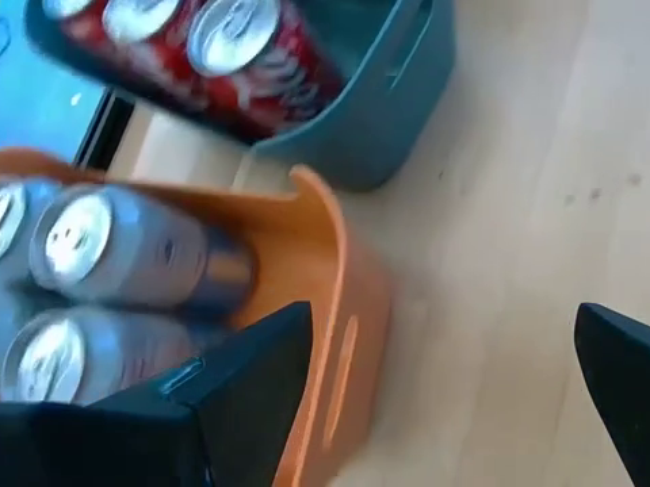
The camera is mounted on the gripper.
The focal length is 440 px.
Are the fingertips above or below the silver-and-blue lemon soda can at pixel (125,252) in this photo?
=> Below
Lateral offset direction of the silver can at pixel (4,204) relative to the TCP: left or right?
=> Left
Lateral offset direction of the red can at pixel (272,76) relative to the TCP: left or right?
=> Left
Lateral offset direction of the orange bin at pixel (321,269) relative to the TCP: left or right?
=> Left
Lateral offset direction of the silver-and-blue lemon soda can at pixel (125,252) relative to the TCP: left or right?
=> Left
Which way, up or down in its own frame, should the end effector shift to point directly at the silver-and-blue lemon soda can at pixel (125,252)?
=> Down
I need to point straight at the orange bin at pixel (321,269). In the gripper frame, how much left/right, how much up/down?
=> 60 mm to the left and 67 mm down
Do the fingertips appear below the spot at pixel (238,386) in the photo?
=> No
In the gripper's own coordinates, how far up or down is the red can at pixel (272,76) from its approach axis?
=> 62 mm up
